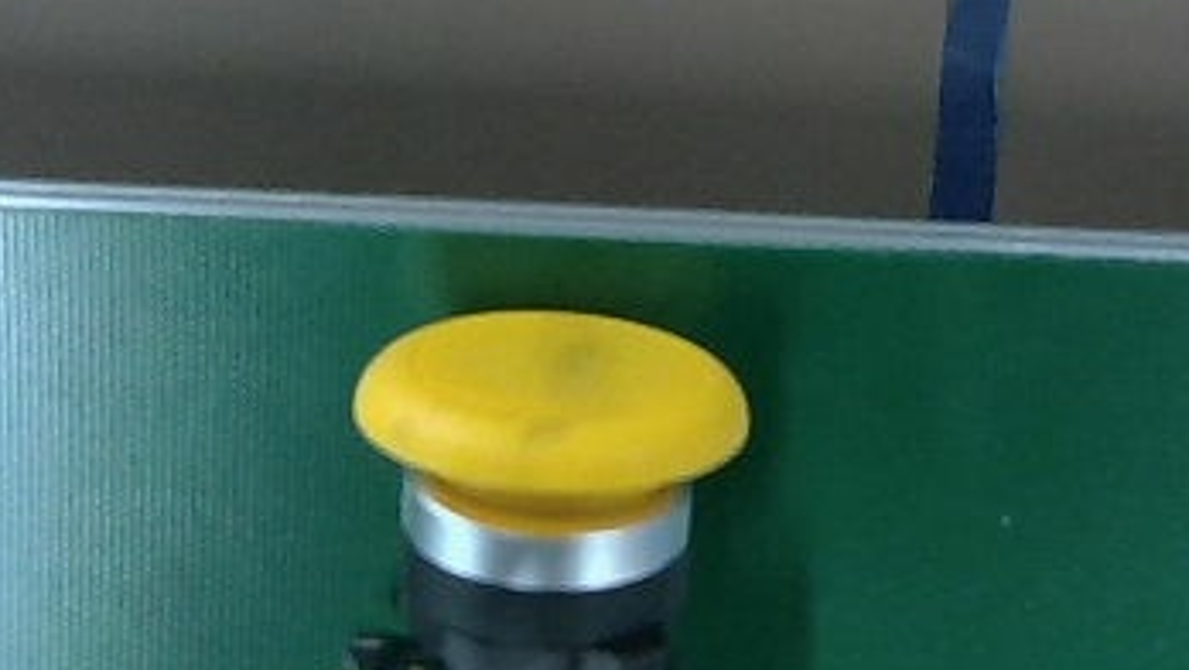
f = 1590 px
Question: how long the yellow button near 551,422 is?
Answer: about 42 mm

